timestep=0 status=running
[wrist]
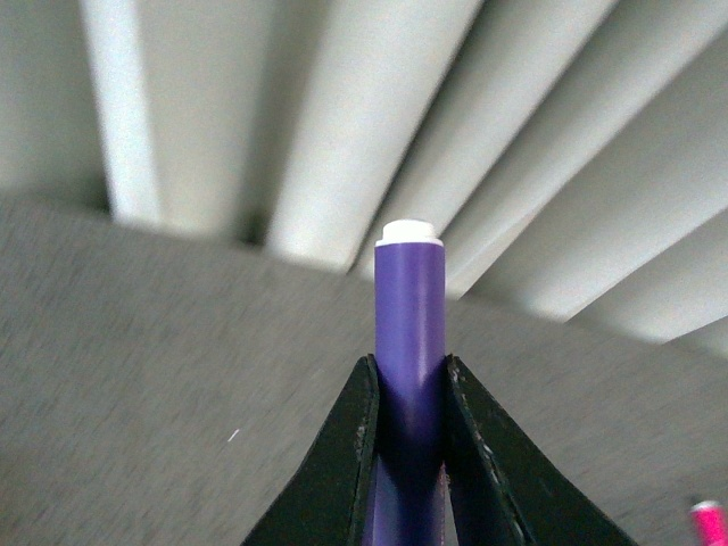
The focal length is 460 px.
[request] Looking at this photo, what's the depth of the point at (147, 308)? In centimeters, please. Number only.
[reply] 30.6
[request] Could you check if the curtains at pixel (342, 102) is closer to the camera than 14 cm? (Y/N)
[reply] N
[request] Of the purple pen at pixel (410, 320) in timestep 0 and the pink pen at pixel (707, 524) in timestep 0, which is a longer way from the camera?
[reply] pink pen
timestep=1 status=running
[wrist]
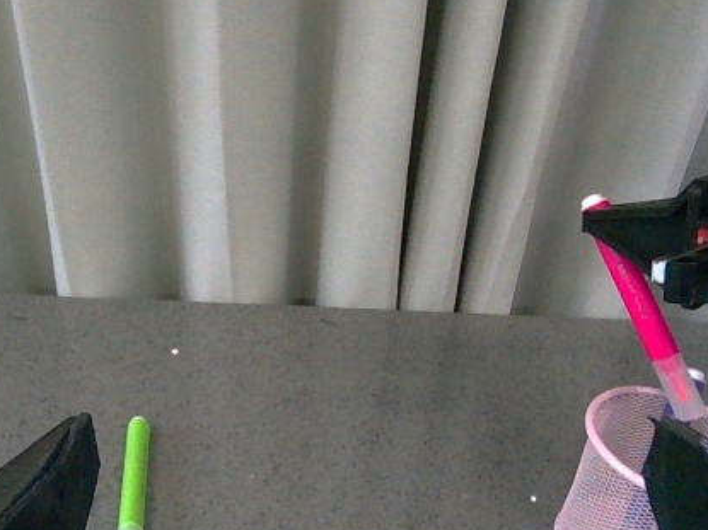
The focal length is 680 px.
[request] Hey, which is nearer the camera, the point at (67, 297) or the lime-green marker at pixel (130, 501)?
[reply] lime-green marker at pixel (130, 501)
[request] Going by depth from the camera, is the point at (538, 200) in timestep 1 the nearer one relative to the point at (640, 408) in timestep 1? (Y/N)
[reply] N
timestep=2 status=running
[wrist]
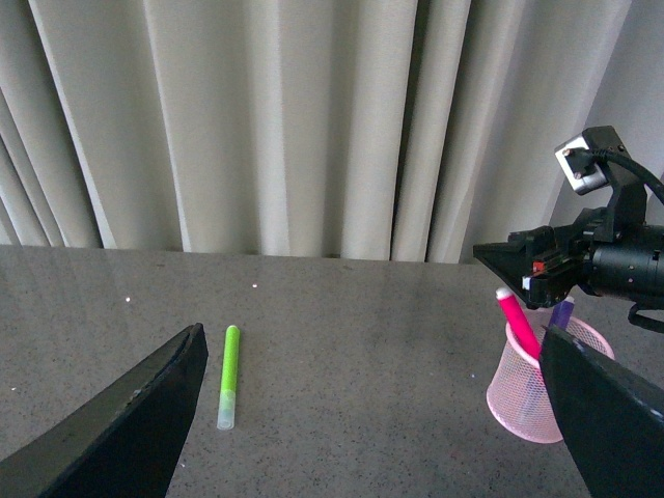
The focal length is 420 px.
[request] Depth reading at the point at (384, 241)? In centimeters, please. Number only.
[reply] 65.5
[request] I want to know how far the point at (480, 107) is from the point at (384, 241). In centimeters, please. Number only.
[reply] 23.6
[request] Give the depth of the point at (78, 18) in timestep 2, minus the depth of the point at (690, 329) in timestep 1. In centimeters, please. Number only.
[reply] -21.4
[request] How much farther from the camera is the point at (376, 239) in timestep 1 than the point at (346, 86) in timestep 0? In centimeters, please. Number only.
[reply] 37.7
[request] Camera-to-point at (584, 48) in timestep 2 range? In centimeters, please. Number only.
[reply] 50.2
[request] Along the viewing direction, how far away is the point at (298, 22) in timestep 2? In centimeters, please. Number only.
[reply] 48.0
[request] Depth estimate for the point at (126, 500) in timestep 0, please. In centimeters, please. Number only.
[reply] 24.2
